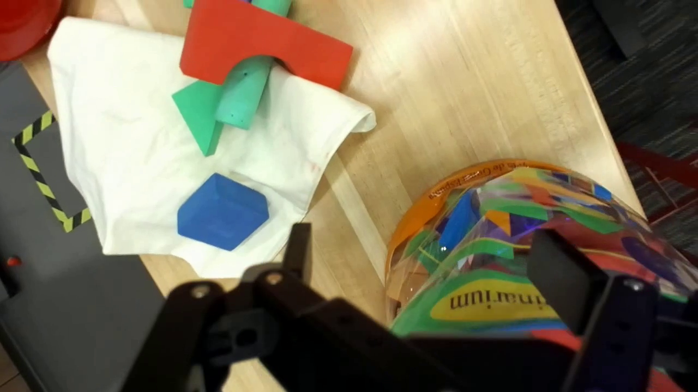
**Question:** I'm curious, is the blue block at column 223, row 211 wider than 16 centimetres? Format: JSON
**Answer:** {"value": false}

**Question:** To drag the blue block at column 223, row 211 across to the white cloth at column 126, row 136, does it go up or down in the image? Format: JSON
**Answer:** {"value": "up"}

